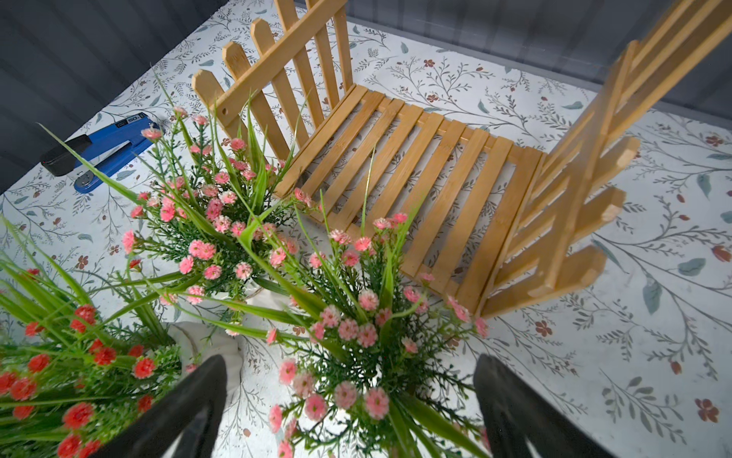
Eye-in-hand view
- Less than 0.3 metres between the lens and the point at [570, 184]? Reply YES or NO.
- YES
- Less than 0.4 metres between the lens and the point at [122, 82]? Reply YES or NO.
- NO
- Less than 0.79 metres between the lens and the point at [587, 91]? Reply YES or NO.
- YES
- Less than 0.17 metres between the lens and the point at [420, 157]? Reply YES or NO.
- NO
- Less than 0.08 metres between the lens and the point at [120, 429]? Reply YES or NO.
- NO
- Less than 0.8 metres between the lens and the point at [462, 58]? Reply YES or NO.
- YES
